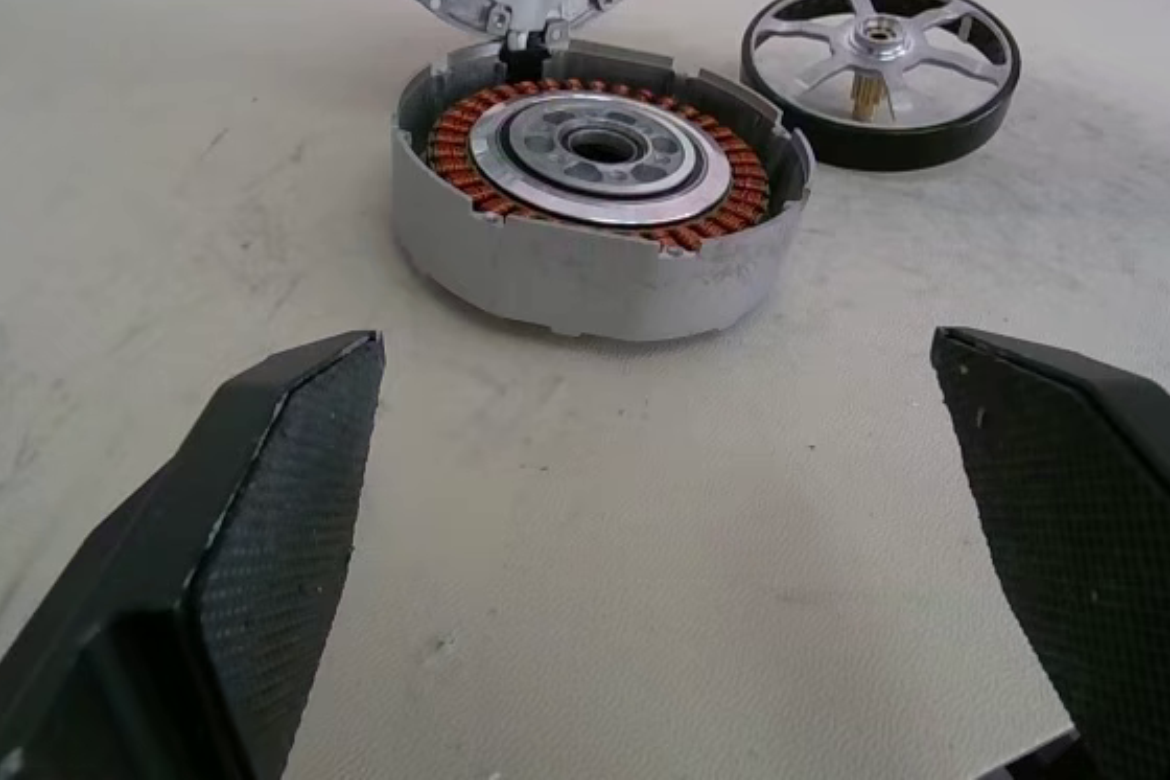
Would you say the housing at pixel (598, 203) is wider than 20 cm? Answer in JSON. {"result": false}
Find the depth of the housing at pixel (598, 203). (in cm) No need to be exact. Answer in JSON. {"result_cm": 17}
